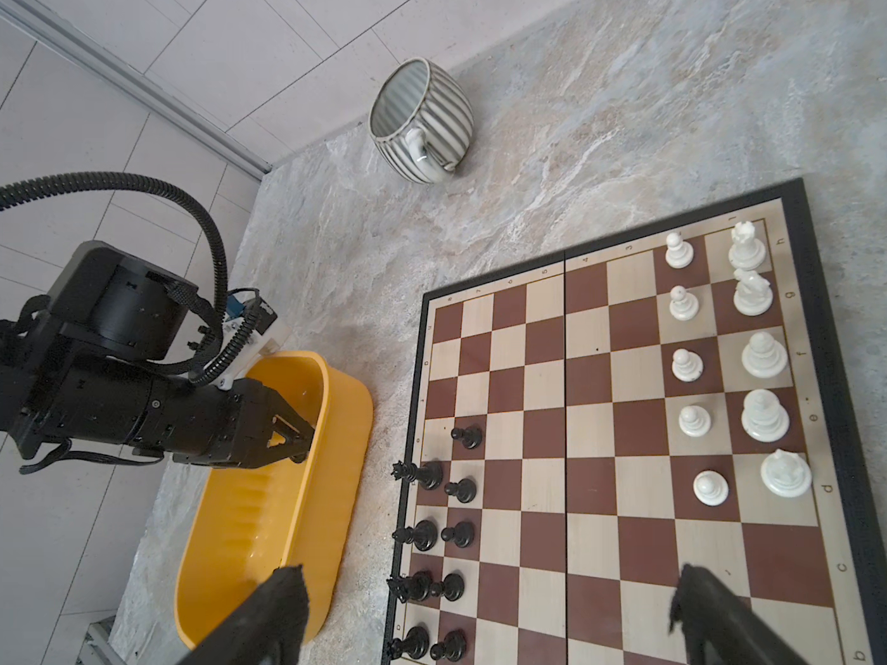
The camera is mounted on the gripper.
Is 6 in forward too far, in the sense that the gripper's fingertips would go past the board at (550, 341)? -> no
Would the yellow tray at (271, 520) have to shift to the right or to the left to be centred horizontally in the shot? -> right
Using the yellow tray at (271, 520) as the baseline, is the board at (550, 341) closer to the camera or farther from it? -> closer
